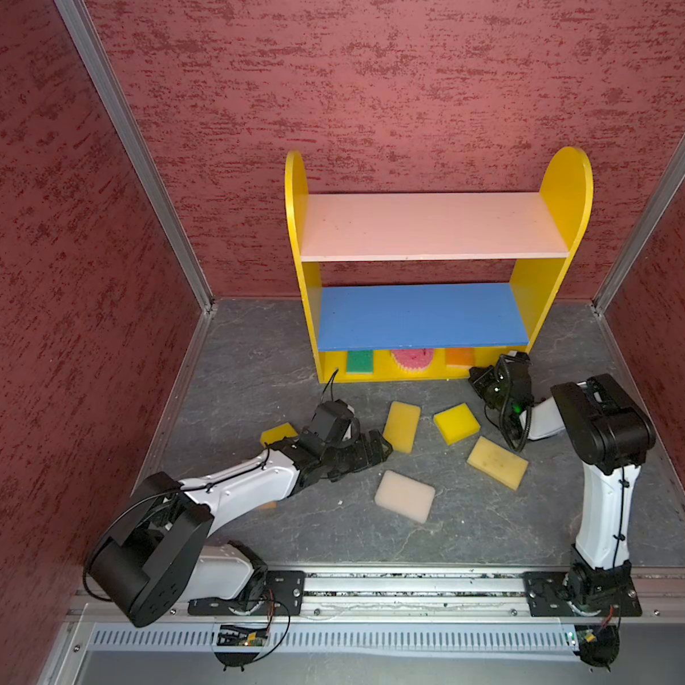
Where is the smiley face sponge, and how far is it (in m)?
(416, 361), 1.036 m
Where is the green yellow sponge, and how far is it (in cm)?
(359, 362), 106.1 cm
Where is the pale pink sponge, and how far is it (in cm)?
(410, 499), 85.5 cm
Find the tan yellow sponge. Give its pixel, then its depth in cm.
(506, 468), 89.1 cm
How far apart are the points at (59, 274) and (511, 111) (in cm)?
90.5
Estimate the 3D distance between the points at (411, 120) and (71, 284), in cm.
72.4
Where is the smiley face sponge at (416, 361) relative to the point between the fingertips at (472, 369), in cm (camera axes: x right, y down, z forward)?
-14.6, -2.2, -2.7
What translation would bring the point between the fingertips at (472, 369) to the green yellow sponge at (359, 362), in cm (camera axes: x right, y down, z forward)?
-29.2, -1.6, -0.3
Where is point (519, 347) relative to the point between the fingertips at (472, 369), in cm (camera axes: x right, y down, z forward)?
9.5, -5.6, -7.4
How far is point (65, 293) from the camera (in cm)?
72.3
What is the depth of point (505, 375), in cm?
85.0
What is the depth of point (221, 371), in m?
1.07
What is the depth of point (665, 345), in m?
1.00
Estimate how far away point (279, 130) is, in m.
0.88
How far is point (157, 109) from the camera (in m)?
0.86
